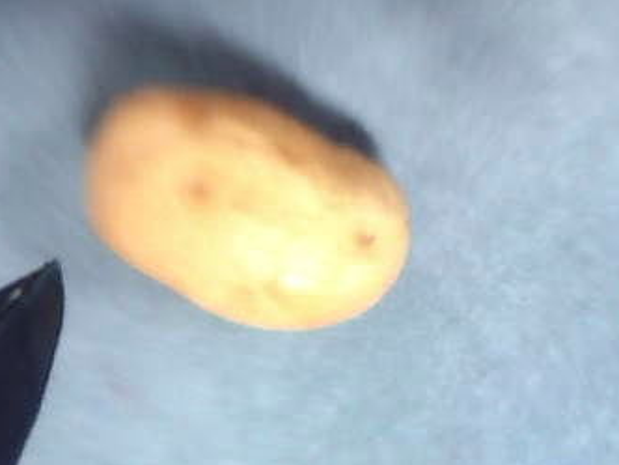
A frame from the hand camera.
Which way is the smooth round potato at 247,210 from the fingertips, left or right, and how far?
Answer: Left 1.1 inches.
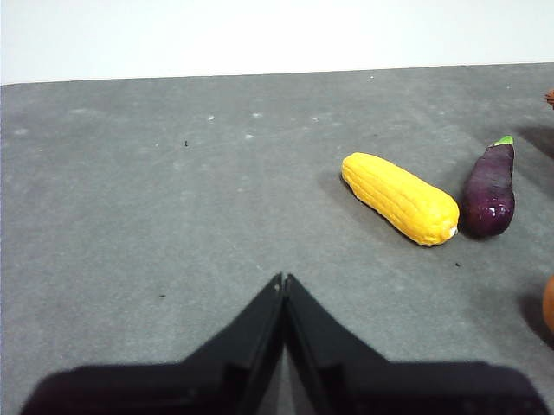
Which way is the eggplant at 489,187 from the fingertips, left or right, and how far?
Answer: Right 6.7 inches.
